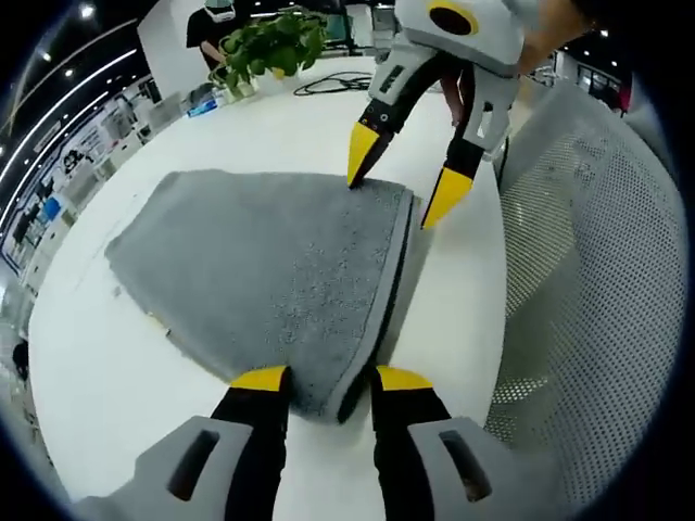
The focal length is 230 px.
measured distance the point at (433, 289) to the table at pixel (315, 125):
323 millimeters
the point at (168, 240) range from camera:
185 millimeters
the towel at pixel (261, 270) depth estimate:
152 millimeters
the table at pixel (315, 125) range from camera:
330 millimeters
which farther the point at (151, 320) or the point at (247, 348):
the point at (151, 320)
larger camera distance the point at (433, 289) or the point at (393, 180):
the point at (393, 180)
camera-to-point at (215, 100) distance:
583 millimeters
